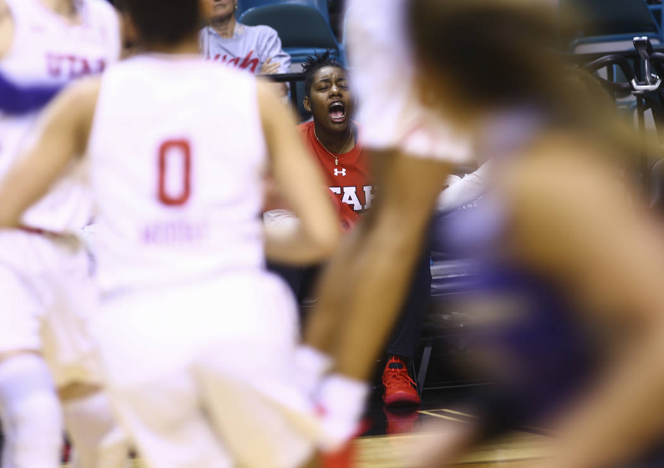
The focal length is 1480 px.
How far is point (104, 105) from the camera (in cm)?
348.9
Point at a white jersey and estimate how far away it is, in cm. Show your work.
Location: (175, 171)
Opposite edges: (171, 283), (179, 57)
Size in pixels = √((179 − 171)² + (283 − 57)²) = 226 px
True size ≈ 53.0 cm
Distance = focal length × true size / size in pixels = 1480 × 53.0 / 226 = 347.1 cm
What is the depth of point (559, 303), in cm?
292.7
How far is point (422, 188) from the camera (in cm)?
391.6
